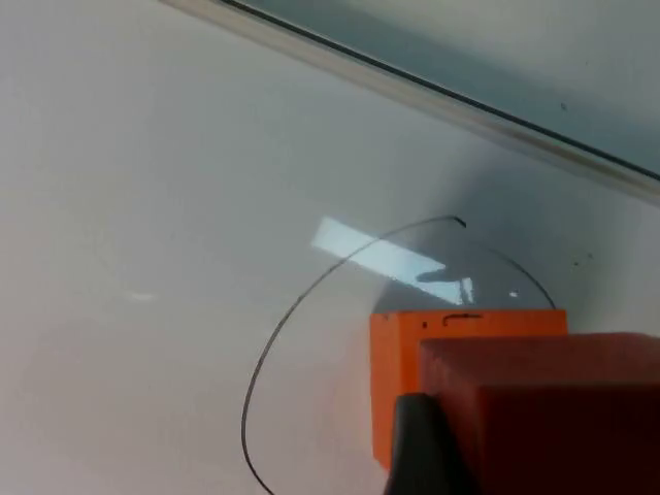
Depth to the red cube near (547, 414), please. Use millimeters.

about 96 mm

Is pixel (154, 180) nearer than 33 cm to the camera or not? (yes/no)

yes

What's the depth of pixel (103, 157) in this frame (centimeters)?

about 22.4 cm

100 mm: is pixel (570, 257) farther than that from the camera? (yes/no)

yes

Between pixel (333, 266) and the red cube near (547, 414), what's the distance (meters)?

about 0.137 m

